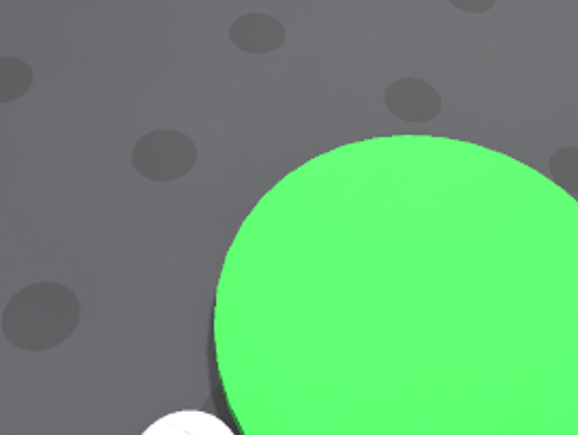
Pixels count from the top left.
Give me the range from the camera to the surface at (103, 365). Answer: It's roughly 6.5 inches from the lens.
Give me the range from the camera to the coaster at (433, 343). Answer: It's roughly 6.5 inches from the lens.
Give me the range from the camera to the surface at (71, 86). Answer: It's roughly 7.8 inches from the lens.
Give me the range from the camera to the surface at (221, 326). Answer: It's roughly 6.5 inches from the lens.
